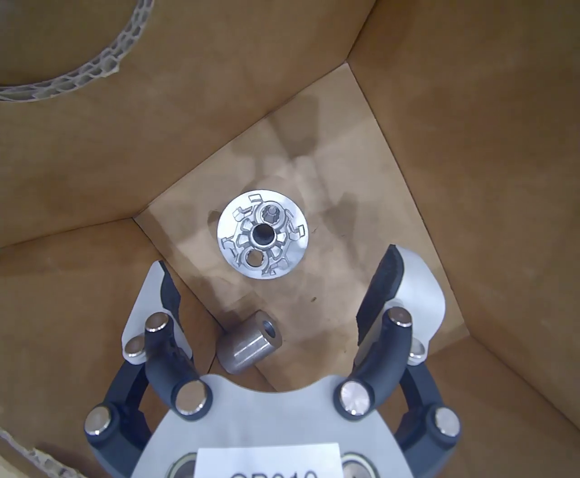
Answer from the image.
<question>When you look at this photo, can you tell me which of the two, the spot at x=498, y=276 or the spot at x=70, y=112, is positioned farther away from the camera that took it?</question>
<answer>the spot at x=498, y=276</answer>
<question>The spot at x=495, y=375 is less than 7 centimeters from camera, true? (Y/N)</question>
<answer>N</answer>
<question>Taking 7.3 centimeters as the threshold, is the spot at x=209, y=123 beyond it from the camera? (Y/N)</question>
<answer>Y</answer>
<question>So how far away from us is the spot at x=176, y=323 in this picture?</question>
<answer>8.5 centimeters</answer>
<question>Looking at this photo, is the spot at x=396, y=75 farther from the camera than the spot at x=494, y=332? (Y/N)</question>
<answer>N</answer>
